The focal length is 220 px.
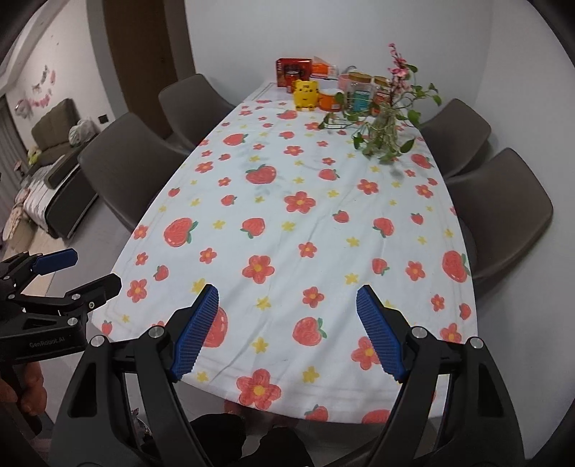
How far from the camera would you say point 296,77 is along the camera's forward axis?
2.814 feet

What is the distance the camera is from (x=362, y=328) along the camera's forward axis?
0.312m

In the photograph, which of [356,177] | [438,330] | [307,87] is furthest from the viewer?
[307,87]

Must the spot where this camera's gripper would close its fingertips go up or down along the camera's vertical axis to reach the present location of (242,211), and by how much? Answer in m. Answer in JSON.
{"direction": "up", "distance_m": 0.080}

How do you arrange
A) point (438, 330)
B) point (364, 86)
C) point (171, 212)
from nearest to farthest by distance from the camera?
point (438, 330)
point (171, 212)
point (364, 86)

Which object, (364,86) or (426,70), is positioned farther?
(426,70)

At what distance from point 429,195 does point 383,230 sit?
8.14 inches

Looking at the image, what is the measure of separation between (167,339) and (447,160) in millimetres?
1232

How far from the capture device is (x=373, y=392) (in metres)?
0.247

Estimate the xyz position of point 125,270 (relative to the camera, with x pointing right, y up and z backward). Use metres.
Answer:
(-0.349, -0.084, -0.380)

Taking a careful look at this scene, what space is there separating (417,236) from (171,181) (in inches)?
24.79

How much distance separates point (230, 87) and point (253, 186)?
1029 mm

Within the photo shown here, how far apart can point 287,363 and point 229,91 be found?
1.418 m

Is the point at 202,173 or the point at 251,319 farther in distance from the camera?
the point at 202,173

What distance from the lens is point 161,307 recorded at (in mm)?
336

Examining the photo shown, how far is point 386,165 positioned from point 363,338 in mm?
463

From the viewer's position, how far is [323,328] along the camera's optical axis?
0.316 meters

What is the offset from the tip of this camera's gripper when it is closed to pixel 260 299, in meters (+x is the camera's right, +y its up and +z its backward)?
(-0.045, -0.074, -0.220)

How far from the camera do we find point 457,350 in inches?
2.56

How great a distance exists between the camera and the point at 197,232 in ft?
1.424

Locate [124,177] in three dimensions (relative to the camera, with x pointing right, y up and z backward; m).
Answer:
(-0.687, 0.230, -0.731)

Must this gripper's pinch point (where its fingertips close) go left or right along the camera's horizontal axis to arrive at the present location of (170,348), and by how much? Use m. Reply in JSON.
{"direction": "left", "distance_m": 0.048}

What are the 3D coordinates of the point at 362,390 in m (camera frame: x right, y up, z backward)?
(0.111, -0.235, -0.251)

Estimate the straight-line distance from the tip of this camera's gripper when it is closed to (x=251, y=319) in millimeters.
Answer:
231

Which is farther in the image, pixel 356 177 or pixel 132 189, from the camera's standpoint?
pixel 132 189

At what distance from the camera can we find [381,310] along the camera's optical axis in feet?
0.306

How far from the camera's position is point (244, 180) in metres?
0.525
